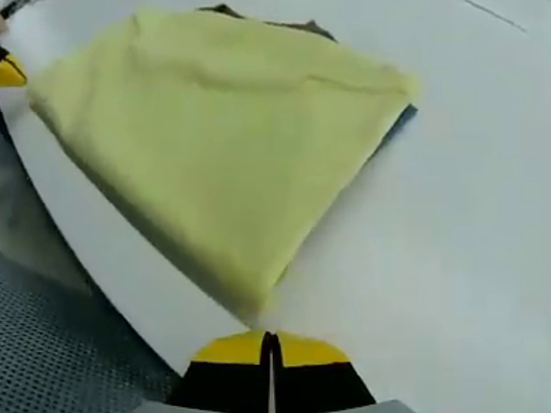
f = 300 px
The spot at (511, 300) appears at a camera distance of 121 mm.
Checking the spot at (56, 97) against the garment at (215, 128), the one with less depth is the garment at (215, 128).
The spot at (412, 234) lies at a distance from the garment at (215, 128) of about 141 mm.
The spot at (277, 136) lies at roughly 187 mm from the camera.
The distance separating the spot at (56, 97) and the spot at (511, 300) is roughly 424 mm.
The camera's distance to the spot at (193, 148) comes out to 189 mm.
